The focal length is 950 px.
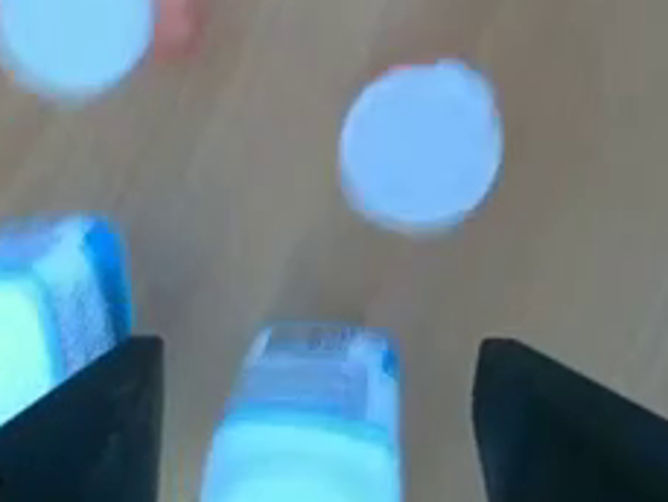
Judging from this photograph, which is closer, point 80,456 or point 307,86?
point 80,456

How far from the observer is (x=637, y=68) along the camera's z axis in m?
0.217

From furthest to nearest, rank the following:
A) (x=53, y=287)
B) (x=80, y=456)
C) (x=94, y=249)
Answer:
1. (x=94, y=249)
2. (x=53, y=287)
3. (x=80, y=456)

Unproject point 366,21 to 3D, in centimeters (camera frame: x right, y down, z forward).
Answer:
(0.7, -5.2, 21.7)

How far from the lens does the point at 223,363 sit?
23.9cm

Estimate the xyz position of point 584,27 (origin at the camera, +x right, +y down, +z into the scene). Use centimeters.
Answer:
(5.5, -5.0, 21.6)

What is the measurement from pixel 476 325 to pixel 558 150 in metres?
0.046

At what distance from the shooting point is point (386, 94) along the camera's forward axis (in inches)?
6.34

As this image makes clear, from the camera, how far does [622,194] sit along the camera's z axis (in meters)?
0.224

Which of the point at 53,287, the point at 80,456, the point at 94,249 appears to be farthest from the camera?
the point at 94,249

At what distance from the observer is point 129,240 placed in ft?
0.762

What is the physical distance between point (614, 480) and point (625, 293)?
0.527 ft

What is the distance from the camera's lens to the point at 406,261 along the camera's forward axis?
231 millimetres

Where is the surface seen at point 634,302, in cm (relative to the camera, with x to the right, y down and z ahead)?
(6.9, 1.2, 23.0)

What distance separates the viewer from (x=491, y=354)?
10.5cm

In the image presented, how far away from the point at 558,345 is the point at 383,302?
4.3cm

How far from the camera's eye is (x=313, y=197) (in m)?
0.228

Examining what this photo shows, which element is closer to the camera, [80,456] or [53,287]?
[80,456]

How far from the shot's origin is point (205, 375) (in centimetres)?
24.0

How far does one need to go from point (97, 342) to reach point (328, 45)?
8.6 centimetres

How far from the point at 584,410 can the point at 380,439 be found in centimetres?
10.0

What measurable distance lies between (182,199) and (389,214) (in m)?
0.080

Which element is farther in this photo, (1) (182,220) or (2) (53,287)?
(1) (182,220)
